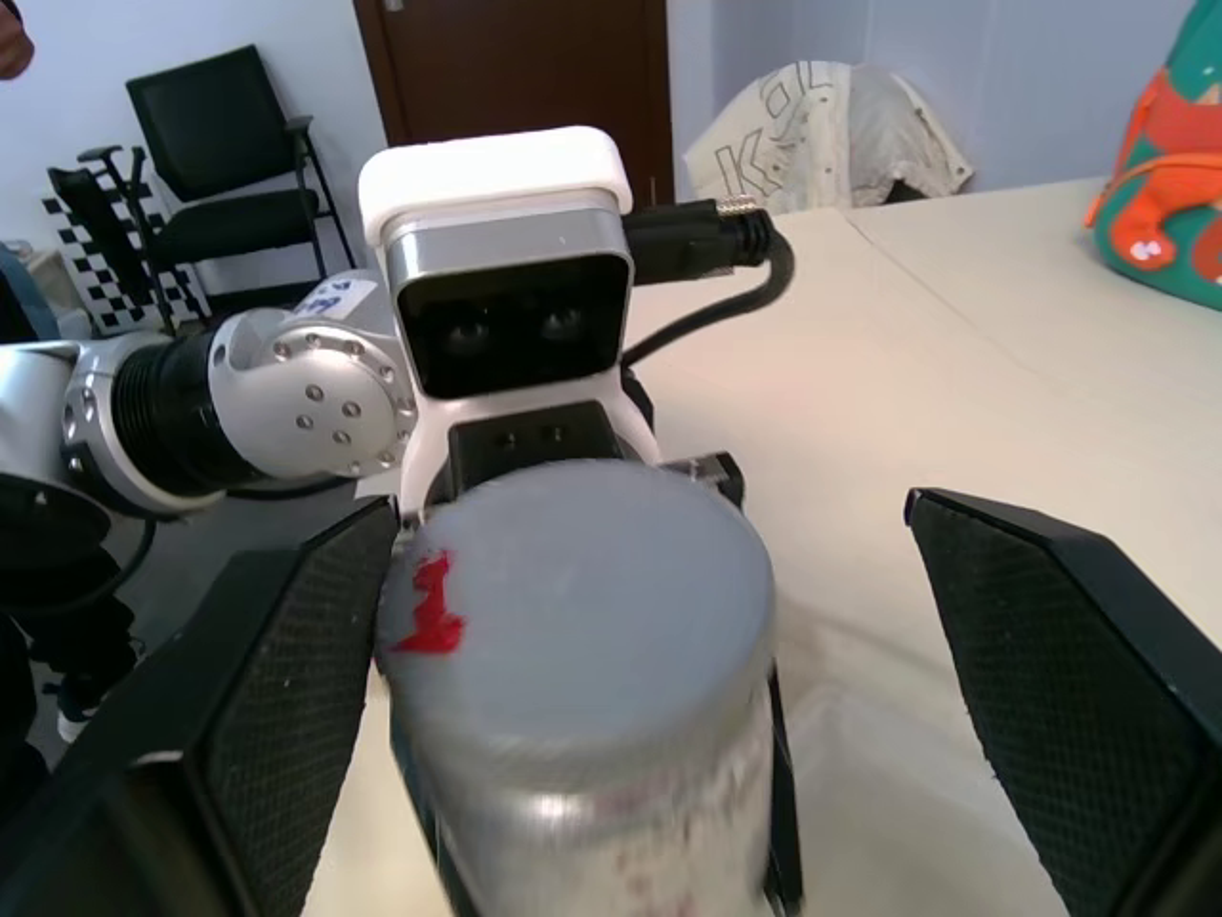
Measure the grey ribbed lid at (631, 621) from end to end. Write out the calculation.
Actual span ~ 4.7 cm
Edges: (380, 621), (772, 621)
Apparent span = 772 - 380 = 392 px
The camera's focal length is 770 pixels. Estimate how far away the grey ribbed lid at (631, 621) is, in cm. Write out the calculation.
Depth = focal length * actual span / apparent span = 770 * 4.7 / 392 = 9.2 cm
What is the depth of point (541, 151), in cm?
13.6
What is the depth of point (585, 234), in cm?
13.4
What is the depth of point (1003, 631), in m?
0.081
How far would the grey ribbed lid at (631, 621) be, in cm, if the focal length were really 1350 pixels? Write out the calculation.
Depth = focal length * actual span / apparent span = 1350 * 4.7 / 392 = 16.2 cm
